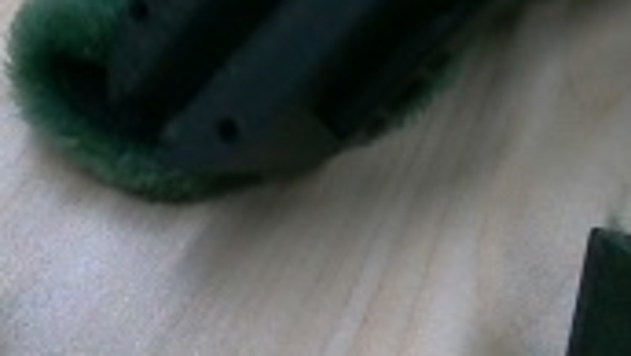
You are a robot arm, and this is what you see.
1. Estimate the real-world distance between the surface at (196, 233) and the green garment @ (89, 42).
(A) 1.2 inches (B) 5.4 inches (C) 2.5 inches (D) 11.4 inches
A
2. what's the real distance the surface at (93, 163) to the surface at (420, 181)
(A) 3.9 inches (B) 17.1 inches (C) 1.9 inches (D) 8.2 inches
C
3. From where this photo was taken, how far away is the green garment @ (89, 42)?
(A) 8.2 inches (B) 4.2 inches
B
